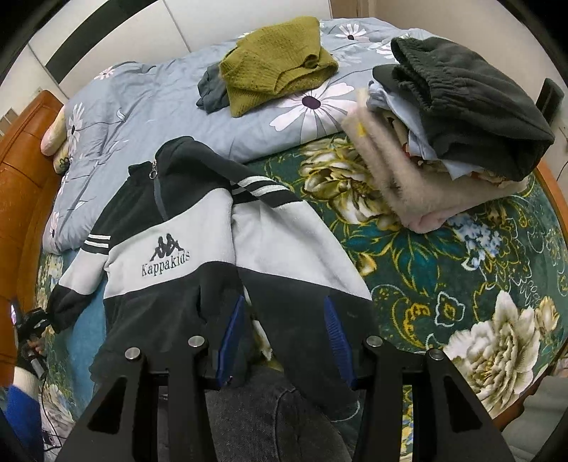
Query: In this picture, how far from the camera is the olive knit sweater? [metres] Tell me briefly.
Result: The olive knit sweater has a depth from the camera of 0.323 m.
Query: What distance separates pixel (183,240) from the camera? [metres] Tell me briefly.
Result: The camera is separated from pixel (183,240) by 0.344 m.
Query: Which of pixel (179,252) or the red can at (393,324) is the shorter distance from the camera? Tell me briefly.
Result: I can't find the red can in this picture.
